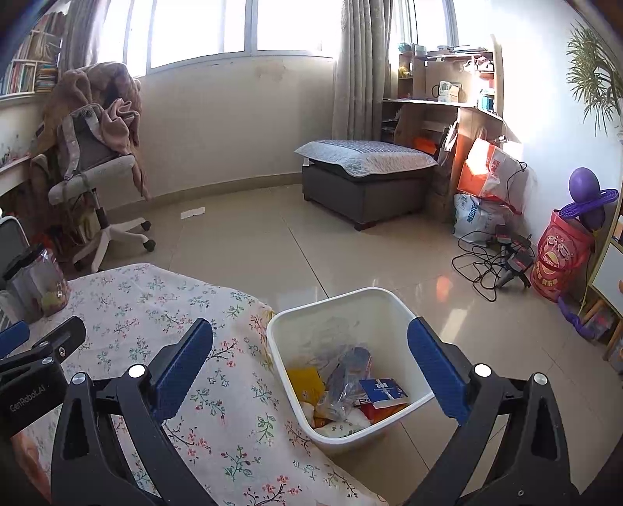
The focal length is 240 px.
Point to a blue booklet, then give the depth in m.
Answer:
(384, 389), 0.355 m

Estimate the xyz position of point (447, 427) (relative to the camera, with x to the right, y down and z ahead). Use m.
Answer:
(0.311, 0.397, 0.376)

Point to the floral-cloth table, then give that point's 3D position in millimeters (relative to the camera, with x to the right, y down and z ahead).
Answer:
(164, 311), at (-259, 101, 355)

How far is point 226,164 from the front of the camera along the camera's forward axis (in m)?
1.634

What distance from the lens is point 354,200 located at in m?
1.112

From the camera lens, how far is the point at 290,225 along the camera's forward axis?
122.3 centimetres

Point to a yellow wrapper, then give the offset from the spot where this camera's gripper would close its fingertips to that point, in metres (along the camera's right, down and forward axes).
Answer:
[306,383], offset (-0.011, 0.201, 0.267)

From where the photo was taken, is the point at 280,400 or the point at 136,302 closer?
the point at 280,400

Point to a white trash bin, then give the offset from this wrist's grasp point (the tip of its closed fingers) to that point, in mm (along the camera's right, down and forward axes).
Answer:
(386, 311), offset (130, 65, 275)

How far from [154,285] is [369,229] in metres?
0.992

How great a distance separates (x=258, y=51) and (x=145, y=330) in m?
1.838

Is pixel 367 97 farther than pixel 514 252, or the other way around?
pixel 367 97

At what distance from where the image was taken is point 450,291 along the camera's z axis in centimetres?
76.9

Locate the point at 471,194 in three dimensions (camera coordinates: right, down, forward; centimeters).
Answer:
(82.6, -31.0, 101.8)

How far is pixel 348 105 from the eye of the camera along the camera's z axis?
1.397 metres

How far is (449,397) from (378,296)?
13.73 inches

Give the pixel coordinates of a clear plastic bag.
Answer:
[345, 378]

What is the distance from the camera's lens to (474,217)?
3.298 ft

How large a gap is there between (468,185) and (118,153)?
1757 mm

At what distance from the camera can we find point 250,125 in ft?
5.035

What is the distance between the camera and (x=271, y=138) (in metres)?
1.637

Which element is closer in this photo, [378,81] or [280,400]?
[280,400]
